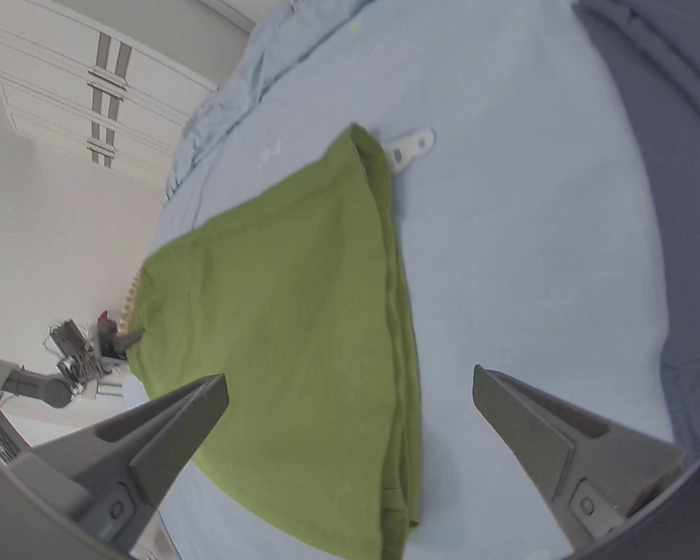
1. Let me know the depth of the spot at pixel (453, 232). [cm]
About 13.6 cm.
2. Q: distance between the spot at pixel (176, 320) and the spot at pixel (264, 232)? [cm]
About 21.4 cm.
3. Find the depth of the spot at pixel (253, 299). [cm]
About 22.9 cm.
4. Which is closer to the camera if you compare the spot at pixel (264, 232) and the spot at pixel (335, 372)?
The spot at pixel (335, 372).
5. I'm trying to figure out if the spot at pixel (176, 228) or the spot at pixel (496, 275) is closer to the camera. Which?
The spot at pixel (496, 275).
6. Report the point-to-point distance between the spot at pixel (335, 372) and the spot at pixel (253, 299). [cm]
About 10.8 cm.
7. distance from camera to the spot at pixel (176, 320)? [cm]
About 33.8 cm.
